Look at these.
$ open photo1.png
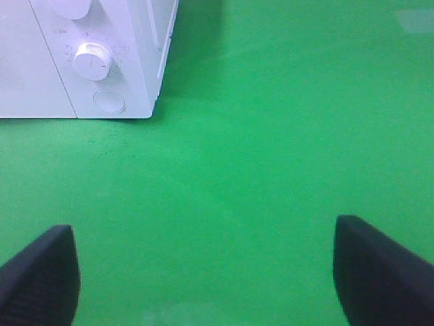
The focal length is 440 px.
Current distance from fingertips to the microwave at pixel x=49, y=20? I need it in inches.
13.9
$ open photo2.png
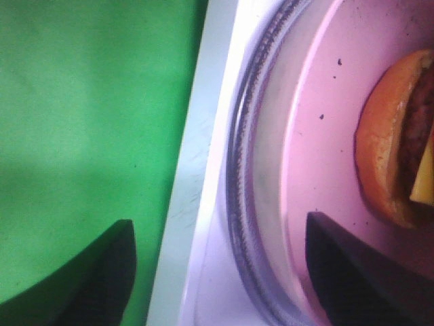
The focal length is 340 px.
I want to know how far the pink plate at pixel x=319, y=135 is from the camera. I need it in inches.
7.2
